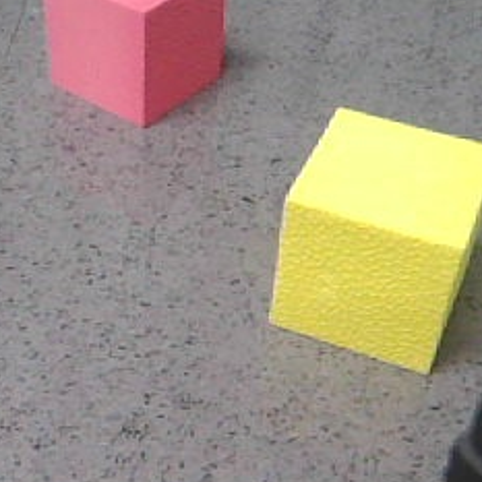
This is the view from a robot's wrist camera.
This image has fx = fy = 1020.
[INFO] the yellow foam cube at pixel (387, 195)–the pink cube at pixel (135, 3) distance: 16 cm
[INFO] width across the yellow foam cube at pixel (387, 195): 6 cm
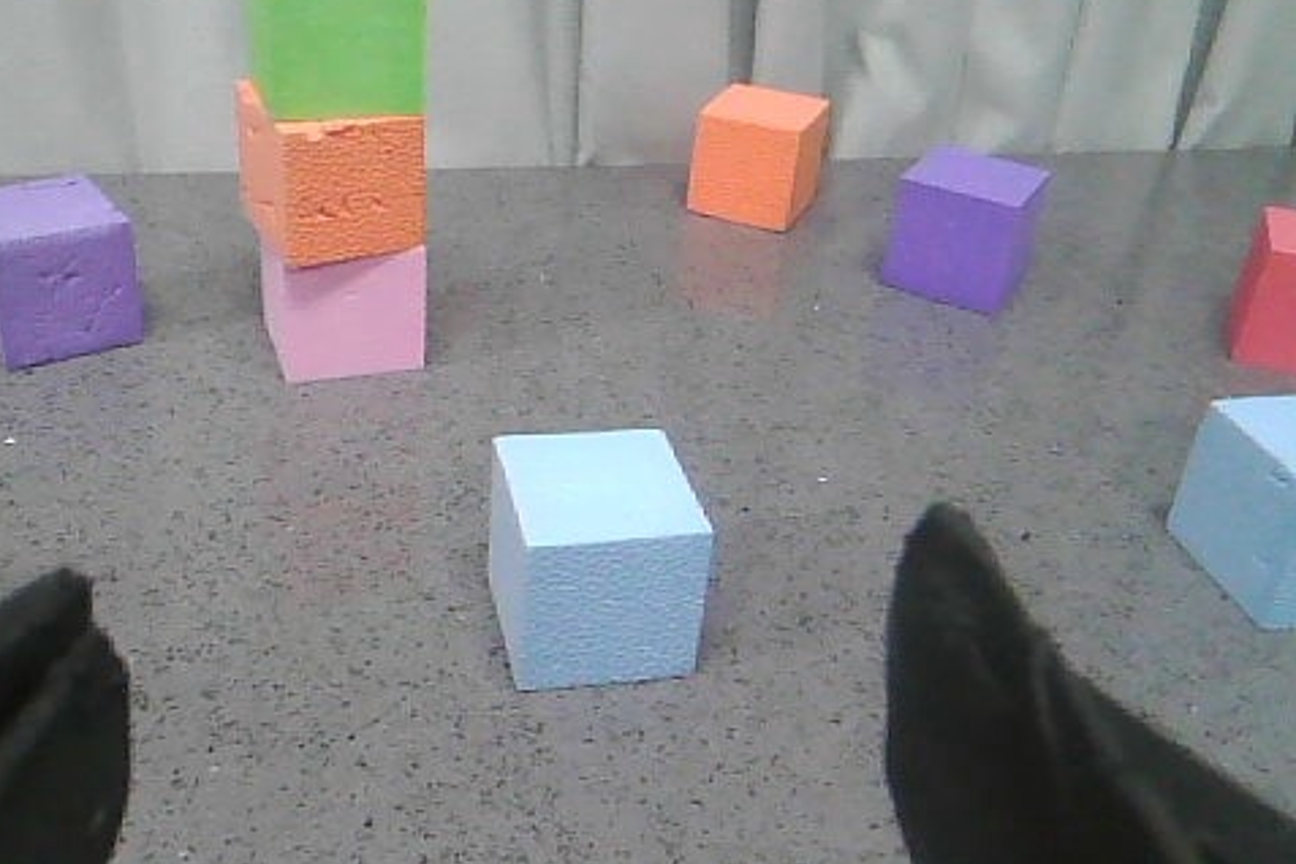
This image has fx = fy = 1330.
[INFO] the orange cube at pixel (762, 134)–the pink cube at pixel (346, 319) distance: 28 cm
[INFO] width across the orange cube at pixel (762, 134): 7 cm
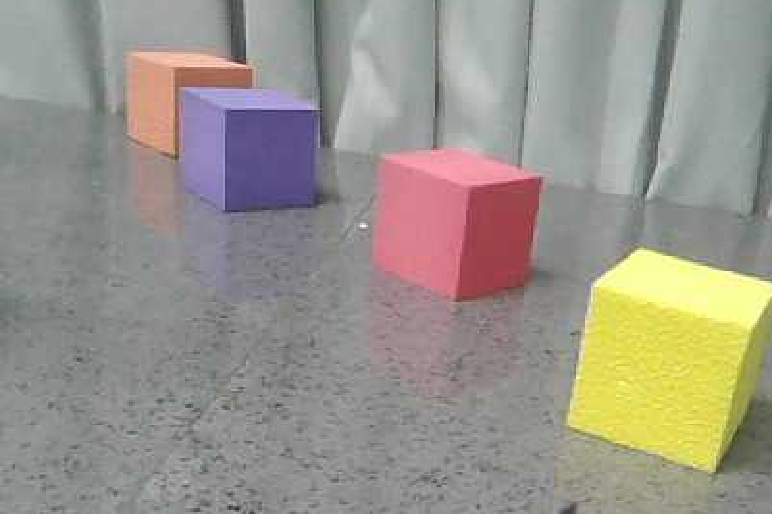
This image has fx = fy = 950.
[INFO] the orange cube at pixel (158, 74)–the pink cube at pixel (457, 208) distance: 30 cm
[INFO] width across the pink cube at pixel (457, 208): 8 cm
